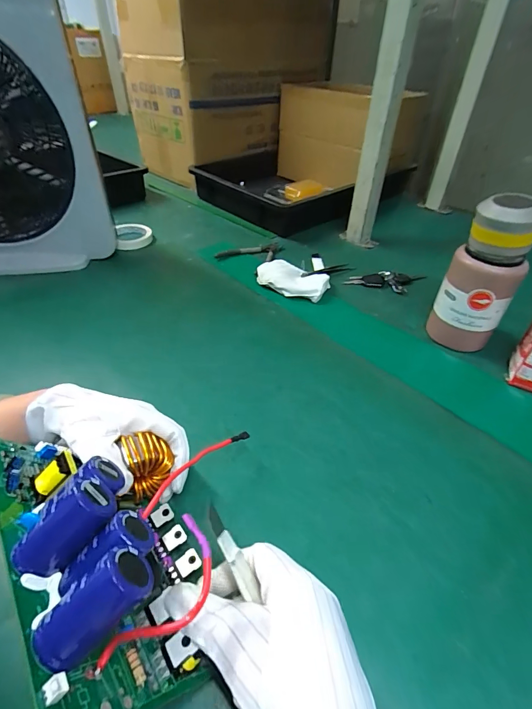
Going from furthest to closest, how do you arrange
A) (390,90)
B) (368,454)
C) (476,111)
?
(476,111) → (390,90) → (368,454)

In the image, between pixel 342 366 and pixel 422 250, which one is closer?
pixel 342 366

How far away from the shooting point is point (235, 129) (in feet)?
3.109

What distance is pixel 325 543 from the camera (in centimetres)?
31.6

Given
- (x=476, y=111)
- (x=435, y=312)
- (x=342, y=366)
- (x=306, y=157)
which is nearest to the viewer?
(x=342, y=366)

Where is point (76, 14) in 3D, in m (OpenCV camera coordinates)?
(-0.780, -1.398, 1.475)

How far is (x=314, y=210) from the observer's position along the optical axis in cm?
85.0

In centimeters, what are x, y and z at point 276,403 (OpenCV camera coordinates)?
(1.3, 6.0, 44.6)

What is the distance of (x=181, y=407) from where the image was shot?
441 millimetres

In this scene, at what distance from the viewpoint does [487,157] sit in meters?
1.594

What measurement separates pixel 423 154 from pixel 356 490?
113.7 cm

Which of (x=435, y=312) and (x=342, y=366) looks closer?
(x=342, y=366)

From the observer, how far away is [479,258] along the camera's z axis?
1.528ft

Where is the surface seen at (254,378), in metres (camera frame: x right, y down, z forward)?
(-0.015, 0.032, 0.475)

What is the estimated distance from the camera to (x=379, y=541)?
1.050 feet

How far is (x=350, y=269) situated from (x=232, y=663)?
2.141ft

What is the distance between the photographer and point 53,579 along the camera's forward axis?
8.05 inches

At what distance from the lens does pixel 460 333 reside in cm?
53.7

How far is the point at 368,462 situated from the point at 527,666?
18.5 centimetres

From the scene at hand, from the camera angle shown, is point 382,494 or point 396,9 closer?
point 382,494

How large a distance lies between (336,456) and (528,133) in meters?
1.808

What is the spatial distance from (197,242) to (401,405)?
0.548m

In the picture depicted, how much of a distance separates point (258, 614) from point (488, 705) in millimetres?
187
